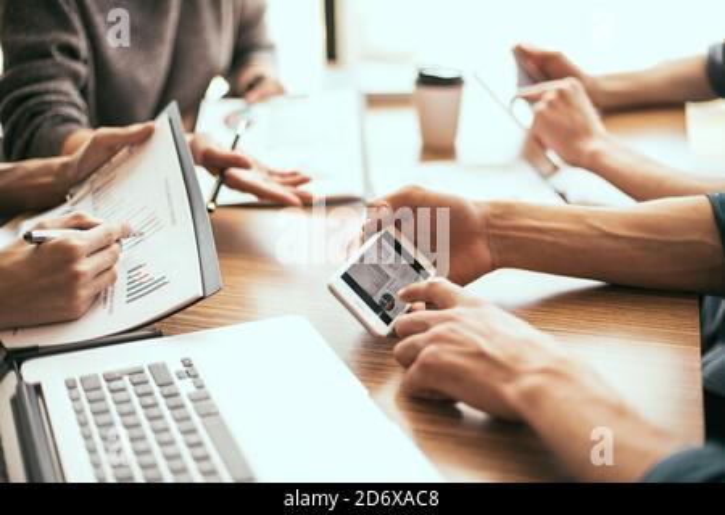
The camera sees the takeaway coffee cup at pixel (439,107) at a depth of 152.3 cm.
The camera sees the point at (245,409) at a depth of 99.5 cm.
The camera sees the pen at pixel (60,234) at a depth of 112.9 cm.
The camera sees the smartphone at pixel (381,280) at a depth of 112.2 cm.
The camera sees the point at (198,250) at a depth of 111.8 cm.
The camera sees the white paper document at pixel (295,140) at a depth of 151.3 cm.
